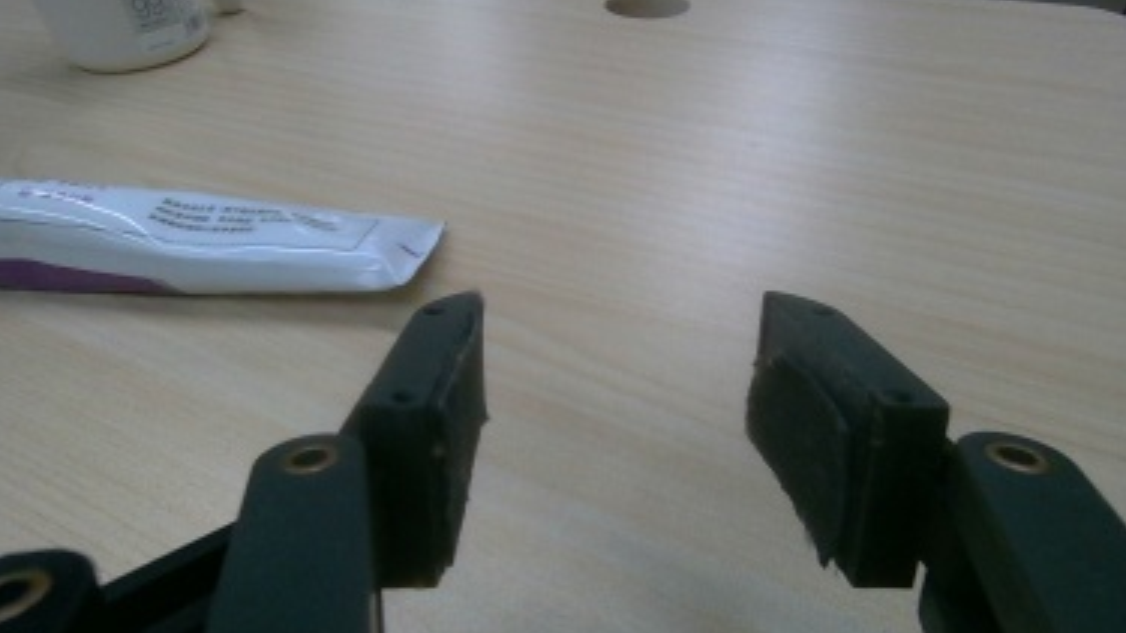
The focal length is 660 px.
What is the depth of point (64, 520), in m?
0.14
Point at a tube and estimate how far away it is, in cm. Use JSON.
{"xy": [178, 238], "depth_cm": 18.2}
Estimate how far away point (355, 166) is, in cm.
25.0
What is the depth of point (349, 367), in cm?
17.2
